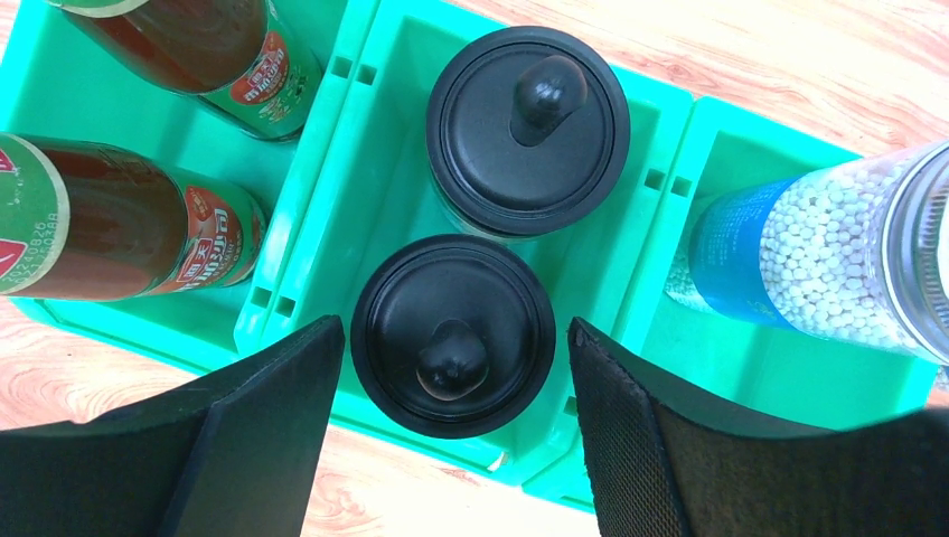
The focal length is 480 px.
Please estimate the fingertips' distance from the black knob lid at (x=552, y=83). Report lengths in meters.
0.079 metres

